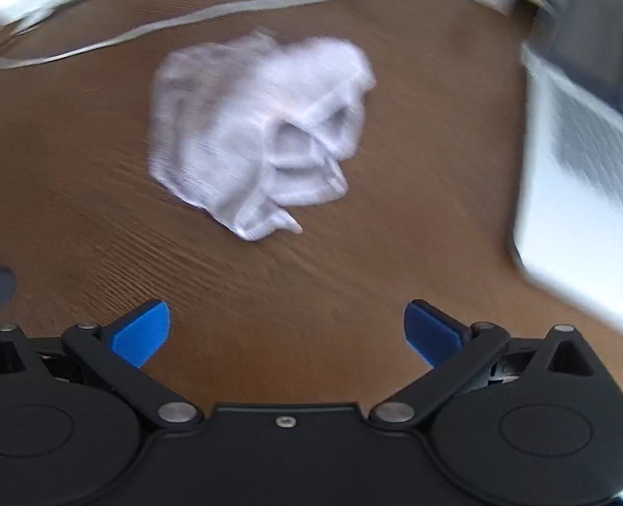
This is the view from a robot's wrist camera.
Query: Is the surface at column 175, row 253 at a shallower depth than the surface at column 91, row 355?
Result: no
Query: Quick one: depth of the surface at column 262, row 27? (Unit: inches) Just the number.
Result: 11.6
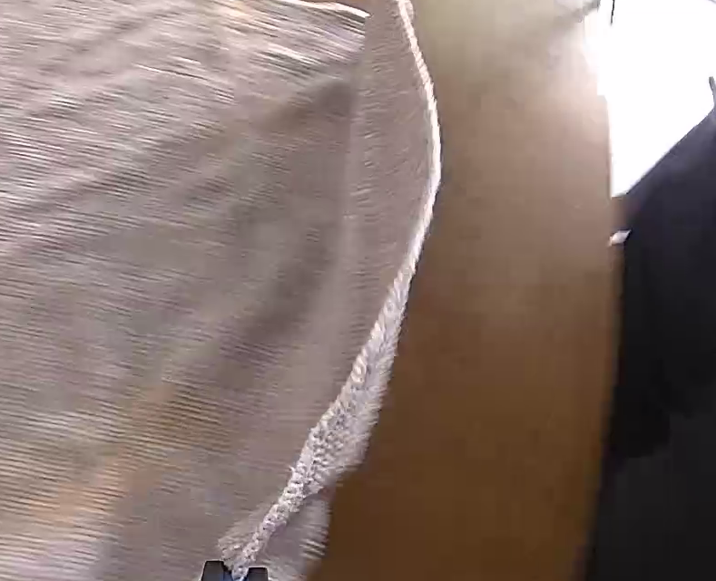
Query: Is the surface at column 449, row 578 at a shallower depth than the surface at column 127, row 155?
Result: yes
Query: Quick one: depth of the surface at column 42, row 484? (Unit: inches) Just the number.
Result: 7.5
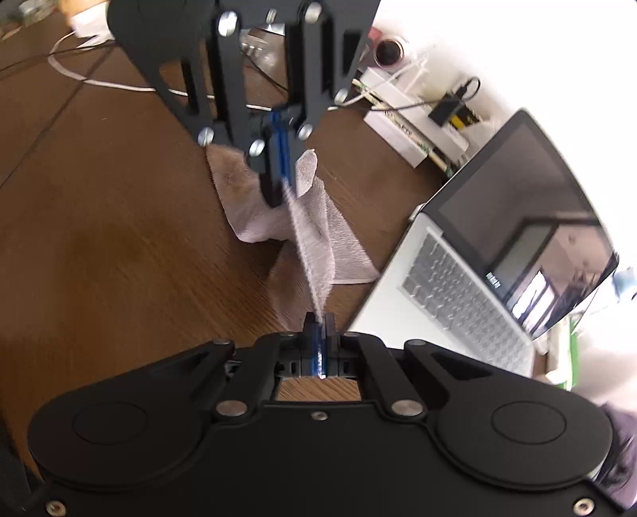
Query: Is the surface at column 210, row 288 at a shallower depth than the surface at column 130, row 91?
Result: yes
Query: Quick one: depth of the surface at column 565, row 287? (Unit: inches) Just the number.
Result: 13.7
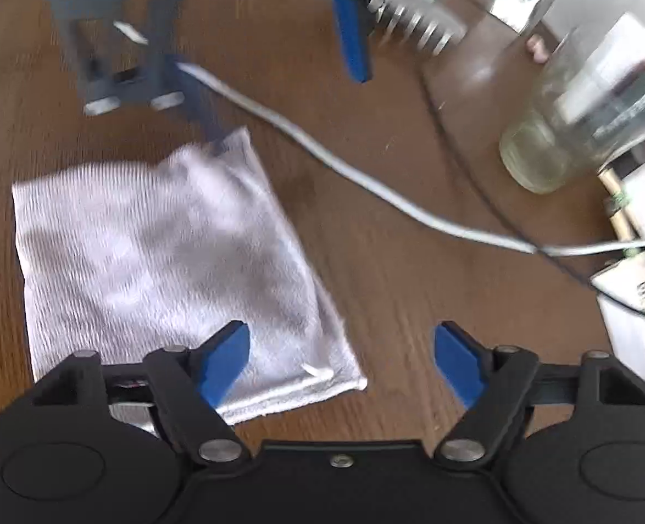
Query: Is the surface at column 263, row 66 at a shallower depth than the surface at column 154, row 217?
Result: no
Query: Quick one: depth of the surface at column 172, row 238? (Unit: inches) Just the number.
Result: 7.4
